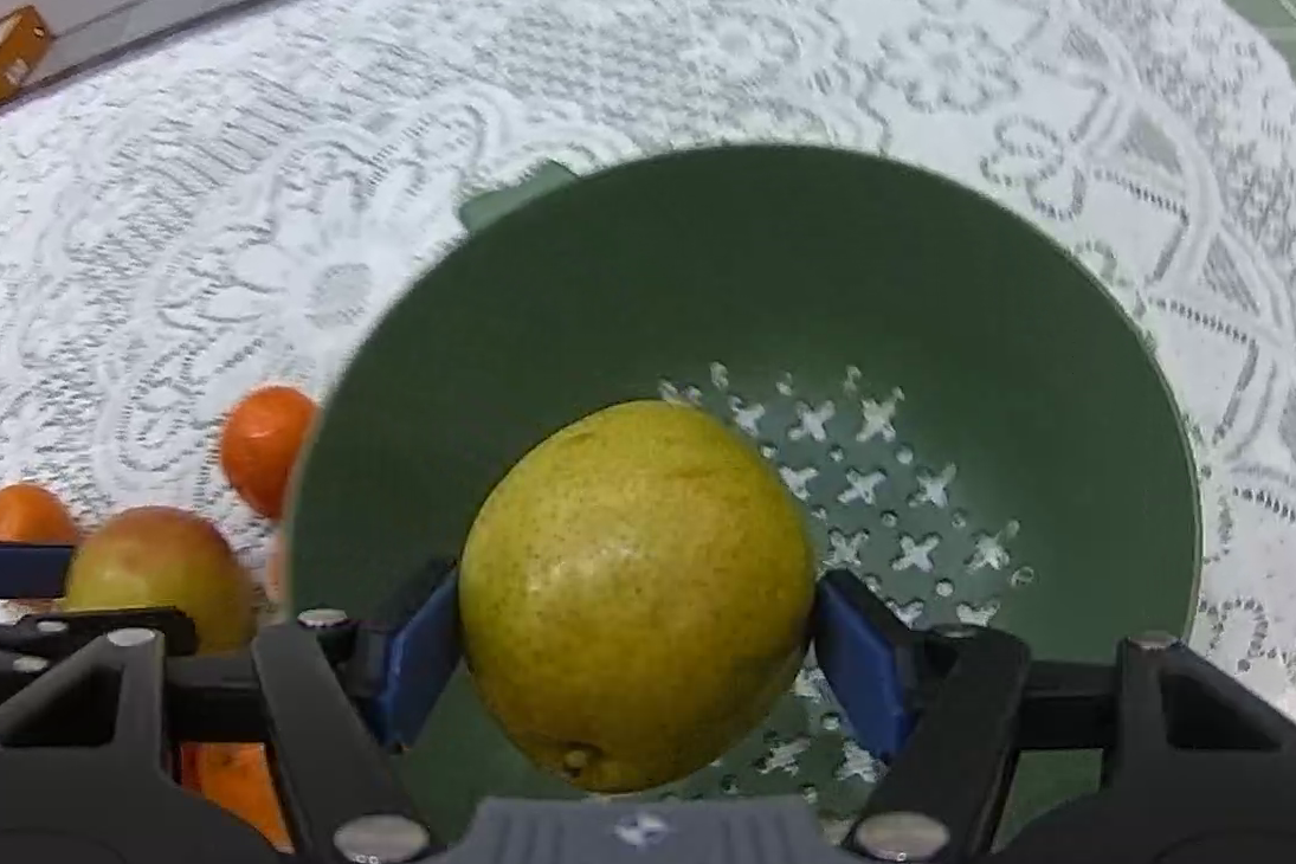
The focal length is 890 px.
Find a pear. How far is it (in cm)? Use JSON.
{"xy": [640, 595], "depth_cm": 11.1}
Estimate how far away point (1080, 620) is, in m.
0.18
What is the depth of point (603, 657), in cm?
11.0
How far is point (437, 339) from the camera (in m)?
0.23
